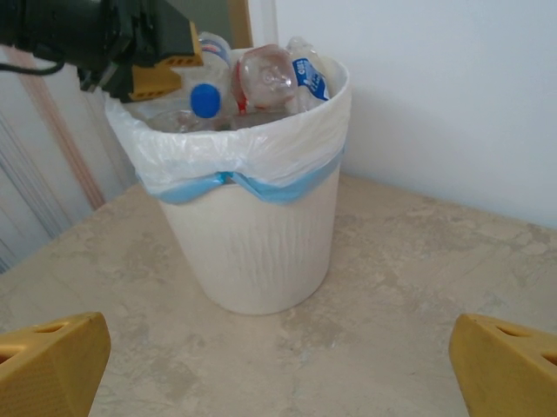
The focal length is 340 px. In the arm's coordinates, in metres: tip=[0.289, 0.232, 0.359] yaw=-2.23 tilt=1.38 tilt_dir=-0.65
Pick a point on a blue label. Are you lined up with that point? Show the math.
Blue label: pixel (308, 76)
Going straight down, the gripper lands: below the image
Gap right in the image ~ 0.029 m
Gap up in the image ~ 0.349 m
Image right, in the arm's axes = (cos(yaw), sin(yaw)) = (cos(-2.23), sin(-2.23)) = (-0.612, -0.790)
Image up, in the arm's axes = (-sin(yaw), cos(yaw)) = (0.790, -0.612)
Move = gap right * image right + gap up * image up = 0.029 * (-0.612, -0.790) + 0.349 * (0.790, -0.612) = (0.258, -0.236) m
Target = tip + move = (0.289, 0.232) + (0.258, -0.236) = (0.547, -0.004) m
Distance to move = sqrt(0.258**2 + (-0.236)**2) = 0.350 m
Lined up (within 0.02 m)? 0.350 >= 0.02, so no
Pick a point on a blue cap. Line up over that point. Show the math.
Blue cap: pixel (204, 100)
Going straight down, the gripper lands: below the image
Gap right in the image ~ -0.077 m
Gap up in the image ~ 0.276 m
Image right, in the arm's axes = (cos(yaw), sin(yaw)) = (cos(-2.23), sin(-2.23)) = (-0.612, -0.790)
Image up, in the arm's axes = (-sin(yaw), cos(yaw)) = (0.790, -0.612)
Move = gap right * image right + gap up * image up = -0.077 * (-0.612, -0.790) + 0.276 * (0.790, -0.612) = (0.265, -0.108) m
Target = tip + move = (0.289, 0.232) + (0.265, -0.108) = (0.554, 0.124) m
Distance to move = sqrt(0.265**2 + (-0.108)**2) = 0.286 m
Already lined up (within 0.02 m)? 0.286 >= 0.02, so no
